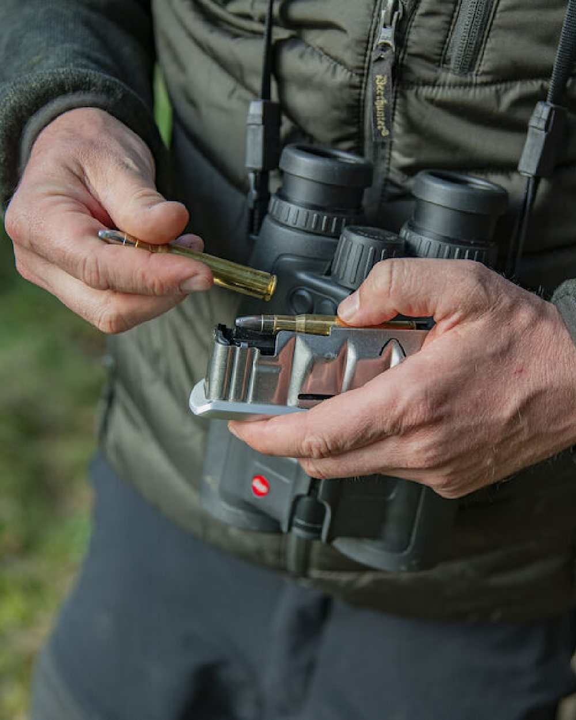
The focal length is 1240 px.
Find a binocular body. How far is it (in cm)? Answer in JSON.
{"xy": [334, 359], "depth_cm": 54.9}
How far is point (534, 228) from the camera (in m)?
0.605
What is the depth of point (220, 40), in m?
0.638
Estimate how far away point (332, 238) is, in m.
0.588
